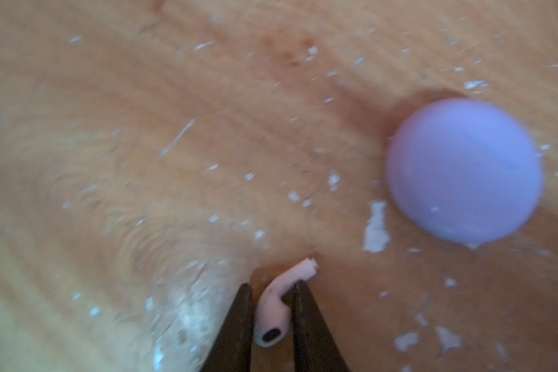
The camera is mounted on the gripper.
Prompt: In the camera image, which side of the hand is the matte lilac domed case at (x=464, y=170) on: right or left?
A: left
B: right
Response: B

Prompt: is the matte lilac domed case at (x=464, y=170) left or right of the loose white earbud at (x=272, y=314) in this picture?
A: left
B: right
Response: B

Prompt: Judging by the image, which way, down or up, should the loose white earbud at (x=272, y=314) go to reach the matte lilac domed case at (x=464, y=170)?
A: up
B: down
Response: A

